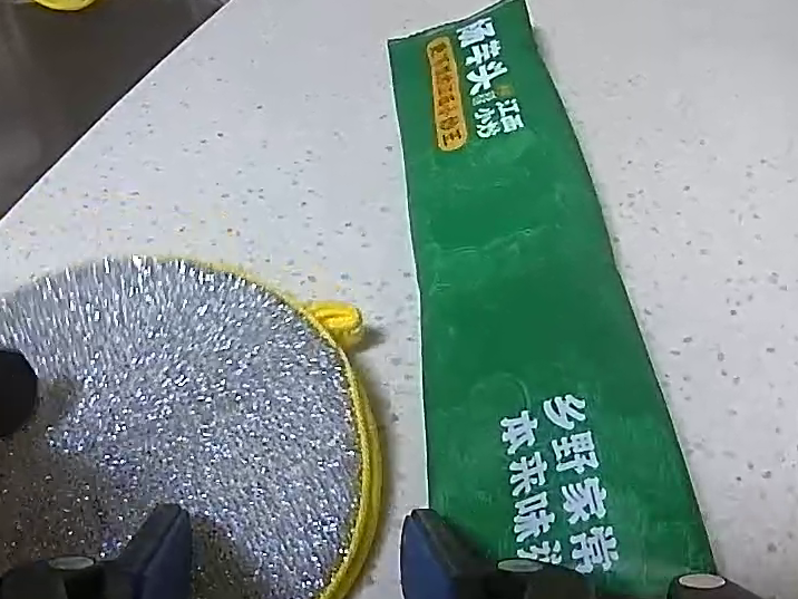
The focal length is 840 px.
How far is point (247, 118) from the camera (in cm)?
31.0
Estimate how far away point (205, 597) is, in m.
0.148
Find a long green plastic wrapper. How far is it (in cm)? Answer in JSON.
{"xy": [556, 460], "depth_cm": 15.9}
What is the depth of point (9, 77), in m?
0.664
